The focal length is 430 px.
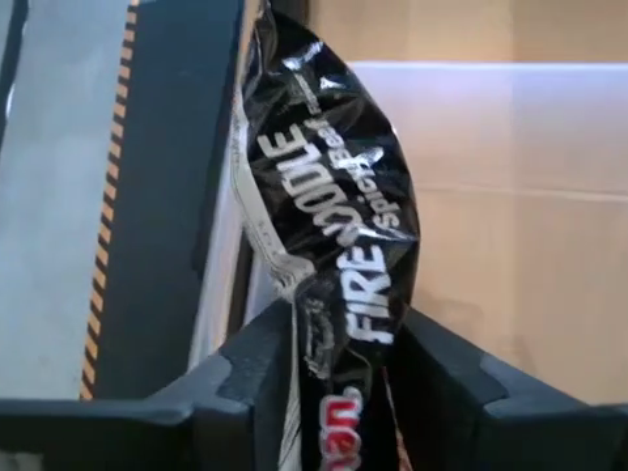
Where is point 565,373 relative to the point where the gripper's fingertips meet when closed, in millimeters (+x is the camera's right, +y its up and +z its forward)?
(95, -35, 62)

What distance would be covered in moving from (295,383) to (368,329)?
1.9cm

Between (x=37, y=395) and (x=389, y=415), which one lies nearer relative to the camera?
(x=389, y=415)

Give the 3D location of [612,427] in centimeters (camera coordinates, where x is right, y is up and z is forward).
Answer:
(2.7, -1.7, 3.8)

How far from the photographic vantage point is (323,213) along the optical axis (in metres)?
0.088

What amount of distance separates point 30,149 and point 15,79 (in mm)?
299

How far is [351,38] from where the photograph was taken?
22.1 cm

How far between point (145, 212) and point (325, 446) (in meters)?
0.186

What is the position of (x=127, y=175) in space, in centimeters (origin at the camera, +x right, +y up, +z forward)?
(-10.7, 3.4, 23.7)

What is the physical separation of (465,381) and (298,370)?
0.032 metres

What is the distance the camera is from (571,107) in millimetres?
192

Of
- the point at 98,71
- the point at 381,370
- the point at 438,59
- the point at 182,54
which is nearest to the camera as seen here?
the point at 381,370

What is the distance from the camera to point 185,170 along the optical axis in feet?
0.750

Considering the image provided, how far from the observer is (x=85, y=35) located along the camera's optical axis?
4.545 feet

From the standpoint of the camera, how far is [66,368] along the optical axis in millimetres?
1124

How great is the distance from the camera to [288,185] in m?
0.090

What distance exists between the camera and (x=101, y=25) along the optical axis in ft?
4.530

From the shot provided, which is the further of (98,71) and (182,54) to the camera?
(98,71)

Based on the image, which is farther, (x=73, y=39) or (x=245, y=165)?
(x=73, y=39)

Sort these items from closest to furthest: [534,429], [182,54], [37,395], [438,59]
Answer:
[534,429] → [438,59] → [182,54] → [37,395]

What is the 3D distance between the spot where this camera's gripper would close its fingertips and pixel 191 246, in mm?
129

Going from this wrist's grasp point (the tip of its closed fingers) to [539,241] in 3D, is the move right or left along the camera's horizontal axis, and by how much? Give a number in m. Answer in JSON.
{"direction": "right", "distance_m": 0.091}

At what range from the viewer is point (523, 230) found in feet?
0.610

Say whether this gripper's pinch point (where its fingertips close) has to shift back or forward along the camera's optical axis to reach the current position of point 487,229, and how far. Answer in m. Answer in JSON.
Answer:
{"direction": "forward", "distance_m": 0.080}

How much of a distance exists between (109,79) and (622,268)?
1.480 m

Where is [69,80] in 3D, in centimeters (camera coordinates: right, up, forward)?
(-80.5, 51.1, 135.6)
